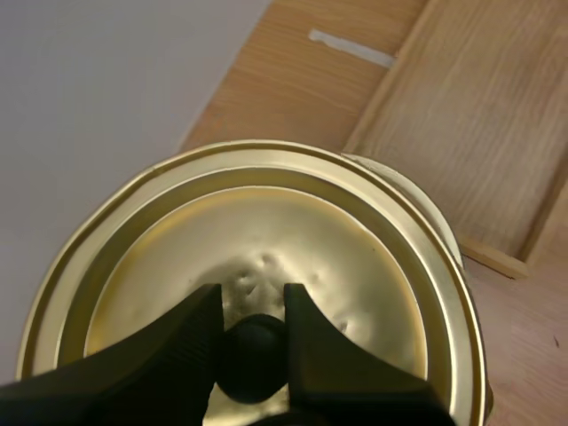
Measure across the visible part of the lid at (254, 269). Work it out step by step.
Actual span ~ 15.7 cm
Opposite edges: (62, 249), (467, 293)
Span in pixels = sqrt((467 - 62)**2 + (293 - 249)**2) = 407 px
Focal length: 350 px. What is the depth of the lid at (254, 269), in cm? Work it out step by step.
Depth = focal length * actual span / span in pixels = 350 * 15.7 / 407 = 13.5 cm
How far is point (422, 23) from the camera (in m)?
0.290
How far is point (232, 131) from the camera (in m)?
0.328
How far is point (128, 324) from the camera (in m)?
0.142
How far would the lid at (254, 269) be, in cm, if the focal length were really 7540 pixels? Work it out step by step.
Depth = focal length * actual span / span in pixels = 7540 * 15.7 / 407 = 290.9 cm
